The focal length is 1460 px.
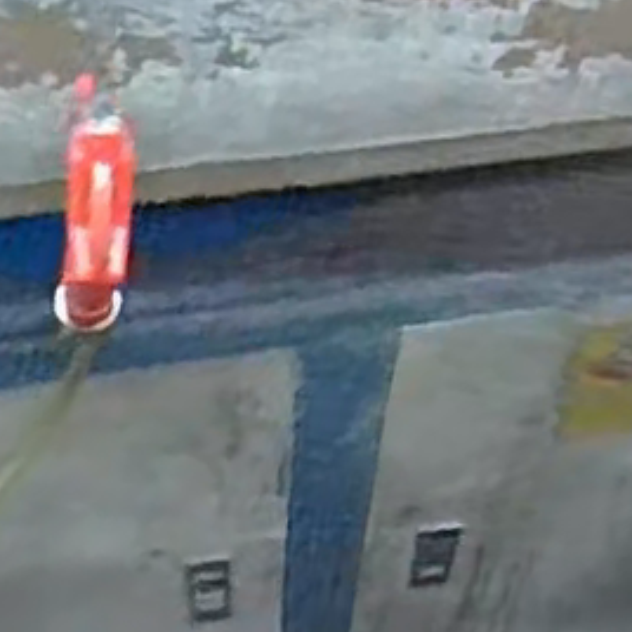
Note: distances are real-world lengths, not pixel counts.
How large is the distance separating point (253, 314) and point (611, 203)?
147 millimetres

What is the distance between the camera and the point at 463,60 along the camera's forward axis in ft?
1.728

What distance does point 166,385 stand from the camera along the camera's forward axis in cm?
63.9

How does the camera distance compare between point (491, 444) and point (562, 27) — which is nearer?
point (562, 27)

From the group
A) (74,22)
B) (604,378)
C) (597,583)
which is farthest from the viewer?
(597,583)

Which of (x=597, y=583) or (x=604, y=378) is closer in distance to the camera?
(x=604, y=378)

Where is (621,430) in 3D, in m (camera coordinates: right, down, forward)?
(0.157, 0.059, 0.771)

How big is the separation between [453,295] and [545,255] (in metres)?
0.043

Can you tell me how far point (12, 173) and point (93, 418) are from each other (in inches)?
7.30

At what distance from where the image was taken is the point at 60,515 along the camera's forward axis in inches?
28.53

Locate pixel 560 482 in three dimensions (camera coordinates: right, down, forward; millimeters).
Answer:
(133, 91, 819)

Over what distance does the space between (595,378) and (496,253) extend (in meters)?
0.139

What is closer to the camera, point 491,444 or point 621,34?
point 621,34

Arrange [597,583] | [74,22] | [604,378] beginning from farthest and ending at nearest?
[597,583] → [604,378] → [74,22]

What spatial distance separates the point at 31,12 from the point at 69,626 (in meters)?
0.482

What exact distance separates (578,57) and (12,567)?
0.415m

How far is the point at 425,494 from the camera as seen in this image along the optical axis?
800 mm

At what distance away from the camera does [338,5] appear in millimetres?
546

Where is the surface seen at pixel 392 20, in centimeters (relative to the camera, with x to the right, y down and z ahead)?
(2.8, -10.9, 54.1)

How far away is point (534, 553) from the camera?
0.897 metres

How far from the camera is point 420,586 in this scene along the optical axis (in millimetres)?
904

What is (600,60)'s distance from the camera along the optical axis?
52.9 cm

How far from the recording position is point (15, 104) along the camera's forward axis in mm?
506
